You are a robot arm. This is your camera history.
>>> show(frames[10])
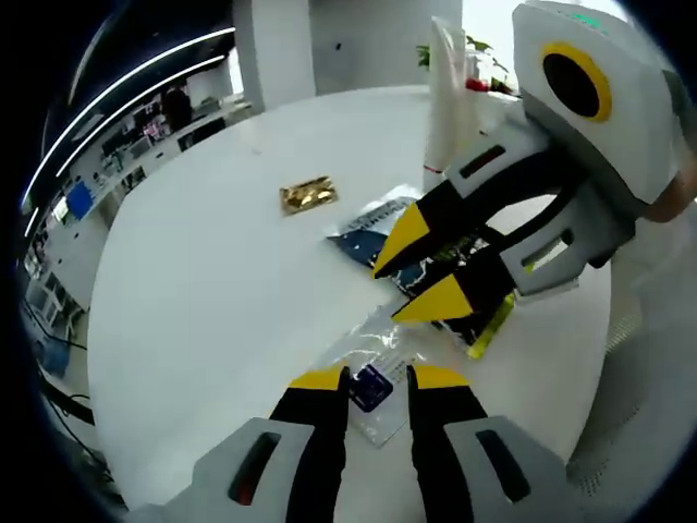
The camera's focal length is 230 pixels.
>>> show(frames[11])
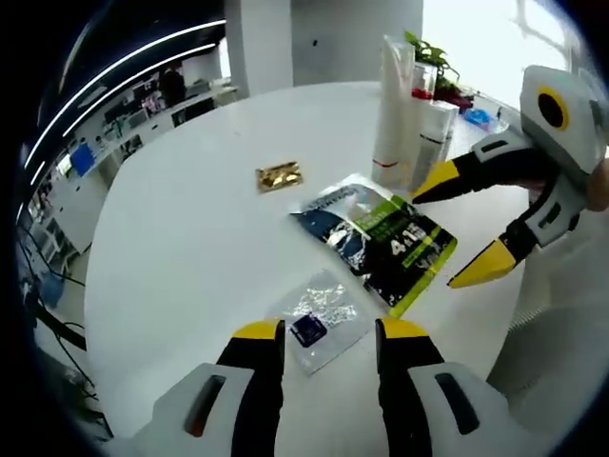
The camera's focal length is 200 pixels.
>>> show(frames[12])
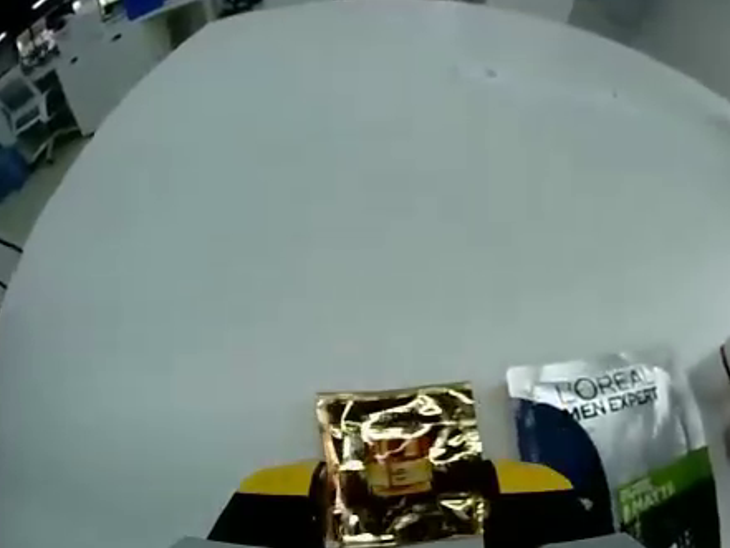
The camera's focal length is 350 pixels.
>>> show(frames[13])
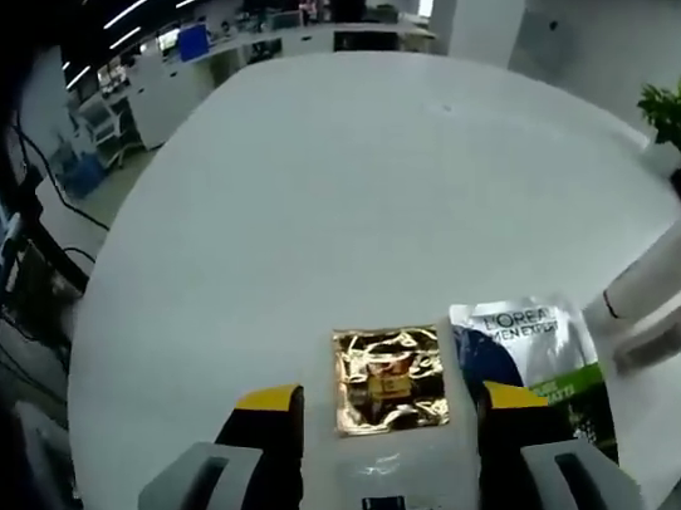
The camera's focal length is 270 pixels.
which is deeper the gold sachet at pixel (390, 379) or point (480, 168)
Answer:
point (480, 168)
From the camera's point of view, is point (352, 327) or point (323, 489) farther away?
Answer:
point (352, 327)
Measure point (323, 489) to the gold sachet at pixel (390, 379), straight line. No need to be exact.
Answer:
approximately 8 cm
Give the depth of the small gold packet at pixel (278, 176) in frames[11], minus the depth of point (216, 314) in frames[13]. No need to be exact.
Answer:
10 cm
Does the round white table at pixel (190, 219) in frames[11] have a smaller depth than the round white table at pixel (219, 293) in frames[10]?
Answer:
no
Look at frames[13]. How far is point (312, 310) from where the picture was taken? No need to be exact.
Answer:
approximately 17 cm
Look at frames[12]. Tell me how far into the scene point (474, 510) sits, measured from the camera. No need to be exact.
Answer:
approximately 10 cm
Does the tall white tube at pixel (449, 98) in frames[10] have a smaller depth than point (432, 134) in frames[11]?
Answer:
yes
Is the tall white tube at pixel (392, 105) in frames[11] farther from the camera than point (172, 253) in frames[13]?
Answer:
no
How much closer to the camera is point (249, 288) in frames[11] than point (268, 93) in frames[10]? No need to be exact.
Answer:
158 cm
